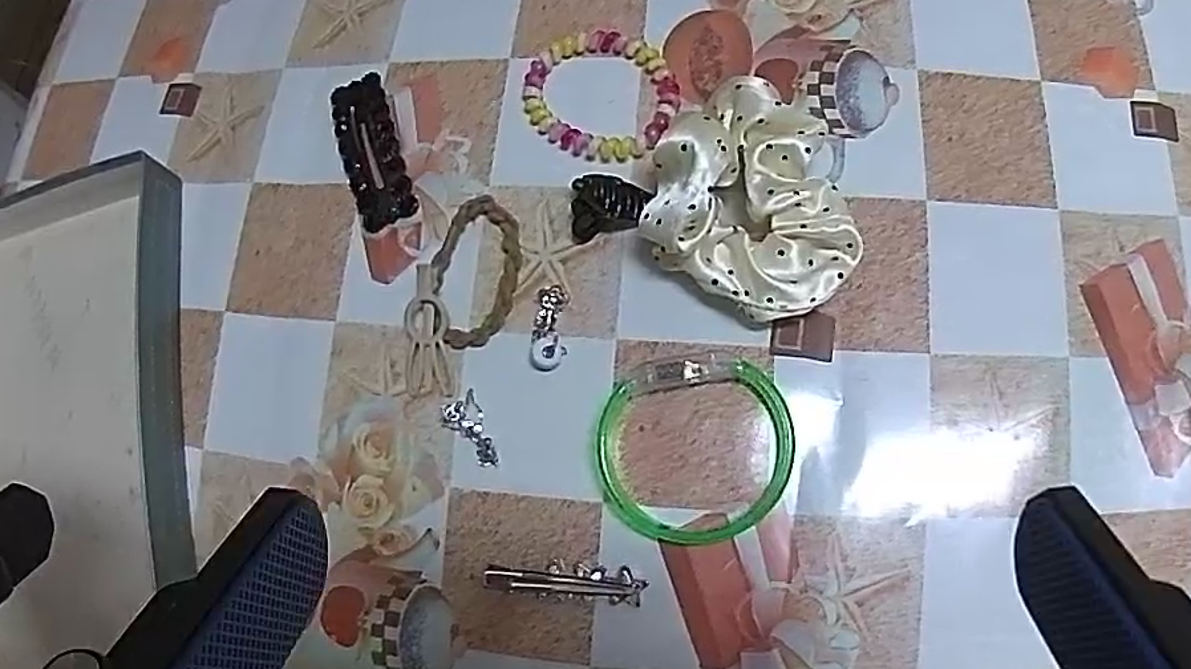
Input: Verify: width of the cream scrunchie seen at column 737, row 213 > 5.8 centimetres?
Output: Yes.
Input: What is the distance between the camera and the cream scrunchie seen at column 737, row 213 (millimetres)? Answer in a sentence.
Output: Relative to the camera, the cream scrunchie seen at column 737, row 213 sits at a depth of 331 millimetres.
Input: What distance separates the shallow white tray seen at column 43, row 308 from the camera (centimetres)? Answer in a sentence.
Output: The shallow white tray seen at column 43, row 308 sits 35.1 centimetres from the camera.
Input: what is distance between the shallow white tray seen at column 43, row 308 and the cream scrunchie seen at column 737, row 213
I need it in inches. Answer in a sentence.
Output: A straight line from the shallow white tray seen at column 43, row 308 to the cream scrunchie seen at column 737, row 213 would be 14.7 inches long.
